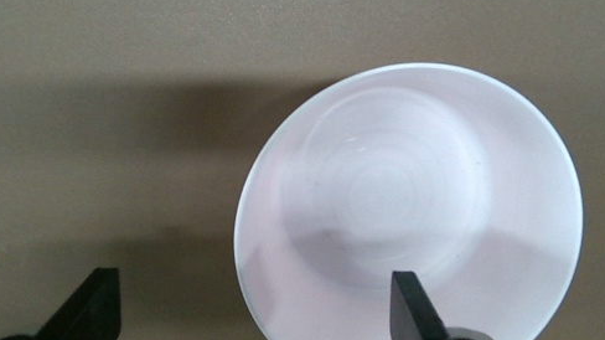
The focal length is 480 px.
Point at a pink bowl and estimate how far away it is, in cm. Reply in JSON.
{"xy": [407, 206], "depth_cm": 20.5}
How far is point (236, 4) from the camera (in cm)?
19.0
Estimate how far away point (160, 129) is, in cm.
19.5
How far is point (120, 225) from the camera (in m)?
0.199
